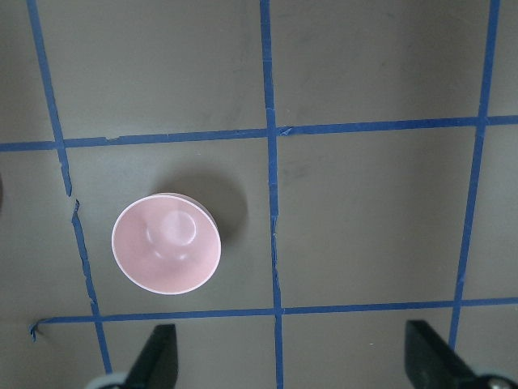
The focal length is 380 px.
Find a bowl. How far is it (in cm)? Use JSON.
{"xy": [166, 242], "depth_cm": 46.6}
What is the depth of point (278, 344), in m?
0.52
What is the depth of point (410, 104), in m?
0.41
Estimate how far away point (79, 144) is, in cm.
43.2
